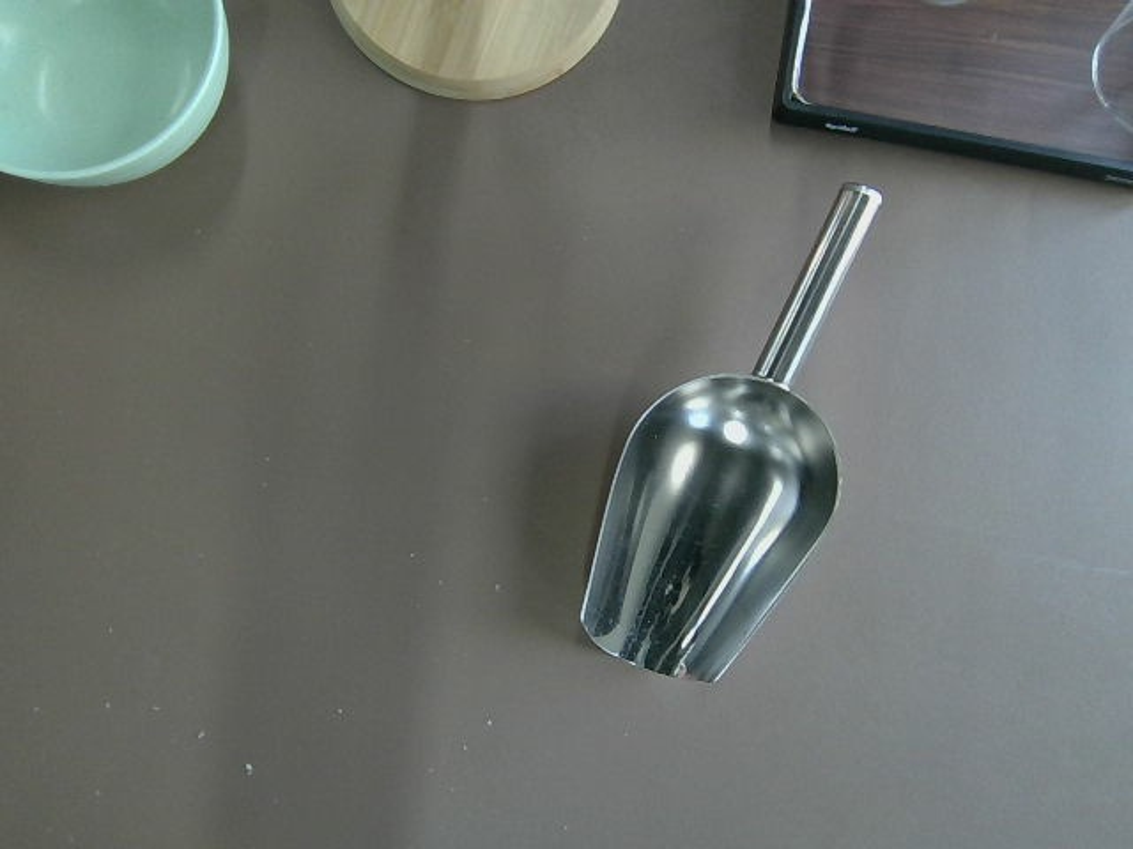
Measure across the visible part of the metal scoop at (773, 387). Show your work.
Actual span ≈ 23.5 cm
Edges: (635, 664), (873, 189)
Apparent span = √((873 − 635)² + (664 − 189)²) = 531 px
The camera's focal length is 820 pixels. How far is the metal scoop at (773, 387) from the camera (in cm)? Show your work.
Distance from the camera = focal length × actual span ÷ apparent span = 820 × 23.5 ÷ 531 = 36.3 cm
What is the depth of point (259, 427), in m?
0.389
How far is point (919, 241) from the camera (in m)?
0.408
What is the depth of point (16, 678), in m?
0.377
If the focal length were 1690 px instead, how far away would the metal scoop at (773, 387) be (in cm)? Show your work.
Distance from the camera = focal length × actual span ÷ apparent span = 1690 × 23.5 ÷ 531 = 74.8 cm
